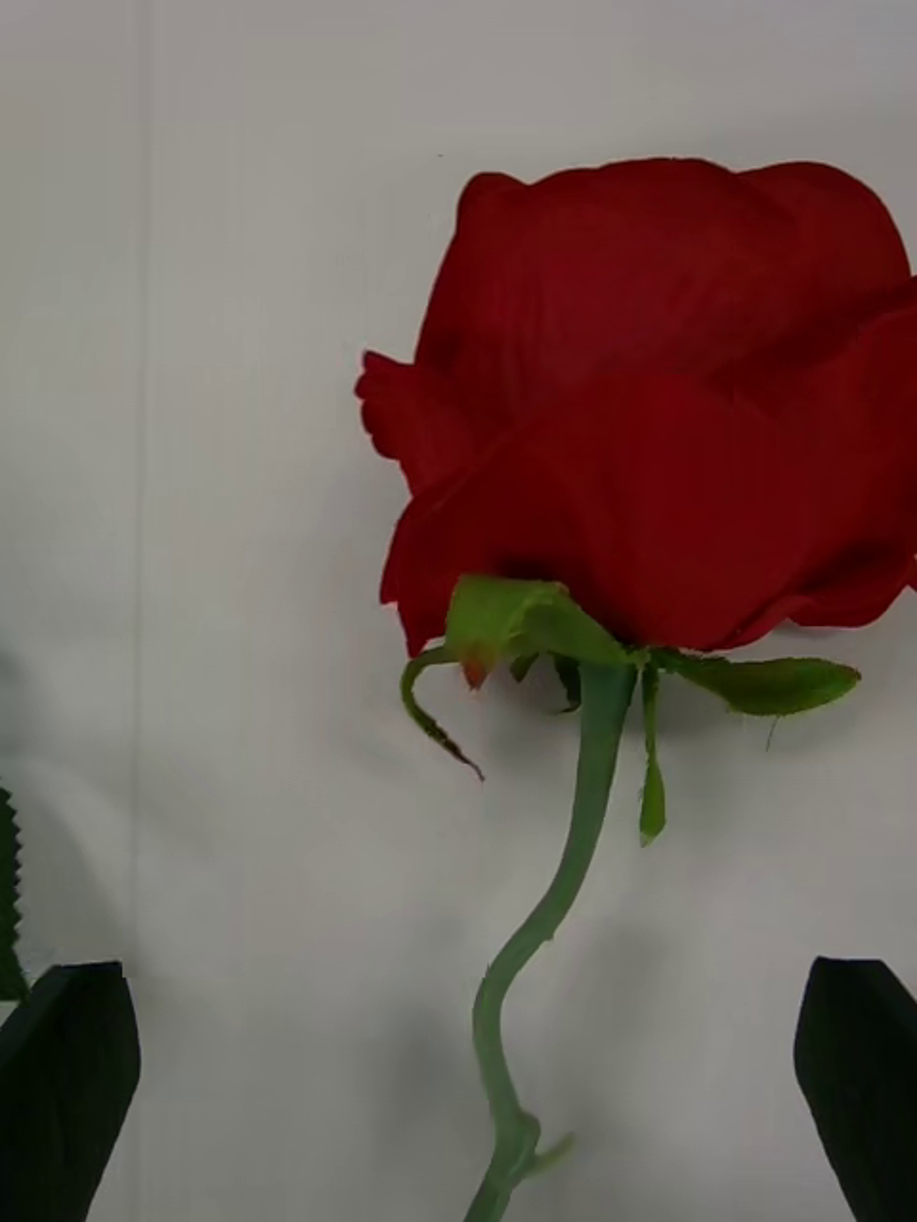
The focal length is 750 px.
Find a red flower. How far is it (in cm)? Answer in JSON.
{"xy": [688, 405], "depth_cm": 7.9}
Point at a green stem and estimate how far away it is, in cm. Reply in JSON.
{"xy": [606, 697], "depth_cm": 10.9}
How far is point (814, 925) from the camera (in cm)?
13.2
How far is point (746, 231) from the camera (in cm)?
8.3
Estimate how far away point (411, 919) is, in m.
0.154
